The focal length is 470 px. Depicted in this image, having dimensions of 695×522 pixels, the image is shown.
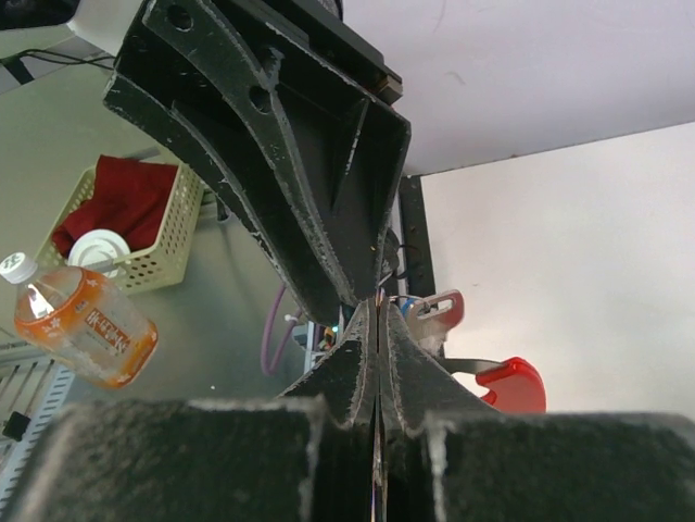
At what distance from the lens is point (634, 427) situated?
0.03 meters

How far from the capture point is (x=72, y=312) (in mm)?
530

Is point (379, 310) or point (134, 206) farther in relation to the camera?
point (134, 206)

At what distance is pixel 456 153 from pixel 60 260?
651 mm

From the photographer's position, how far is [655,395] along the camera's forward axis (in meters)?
0.43

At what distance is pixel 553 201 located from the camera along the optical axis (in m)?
0.62

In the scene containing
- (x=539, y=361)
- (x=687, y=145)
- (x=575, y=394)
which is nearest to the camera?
(x=575, y=394)

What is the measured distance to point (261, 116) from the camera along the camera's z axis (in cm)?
15.6

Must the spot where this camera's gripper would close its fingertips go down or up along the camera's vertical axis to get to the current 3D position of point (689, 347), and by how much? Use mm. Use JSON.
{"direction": "down", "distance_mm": 71}

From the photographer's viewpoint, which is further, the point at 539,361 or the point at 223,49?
the point at 539,361

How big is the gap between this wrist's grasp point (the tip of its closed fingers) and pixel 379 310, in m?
0.01

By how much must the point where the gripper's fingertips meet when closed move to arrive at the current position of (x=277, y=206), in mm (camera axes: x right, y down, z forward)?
(-36, -38, 33)

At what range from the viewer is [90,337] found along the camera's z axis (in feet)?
1.81

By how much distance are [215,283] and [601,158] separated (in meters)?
0.59

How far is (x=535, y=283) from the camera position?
548 mm

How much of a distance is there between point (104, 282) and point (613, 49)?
0.74m

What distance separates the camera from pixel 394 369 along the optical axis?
0.303ft

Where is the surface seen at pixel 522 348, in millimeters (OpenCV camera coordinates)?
(192, 96, 499)

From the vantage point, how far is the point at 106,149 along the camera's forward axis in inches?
34.44

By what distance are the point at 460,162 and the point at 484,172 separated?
91 mm

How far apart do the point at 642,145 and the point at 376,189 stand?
635mm

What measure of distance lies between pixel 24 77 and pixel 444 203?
580 mm

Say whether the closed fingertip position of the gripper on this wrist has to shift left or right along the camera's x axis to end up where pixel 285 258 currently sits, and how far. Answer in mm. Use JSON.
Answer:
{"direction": "left", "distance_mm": 33}

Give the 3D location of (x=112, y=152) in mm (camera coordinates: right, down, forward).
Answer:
(-421, -195, 872)

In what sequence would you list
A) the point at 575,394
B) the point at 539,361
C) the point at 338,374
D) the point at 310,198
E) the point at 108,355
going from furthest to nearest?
1. the point at 108,355
2. the point at 539,361
3. the point at 575,394
4. the point at 310,198
5. the point at 338,374

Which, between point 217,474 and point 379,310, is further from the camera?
point 379,310

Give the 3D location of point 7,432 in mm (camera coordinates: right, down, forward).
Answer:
(-416, 210, 602)
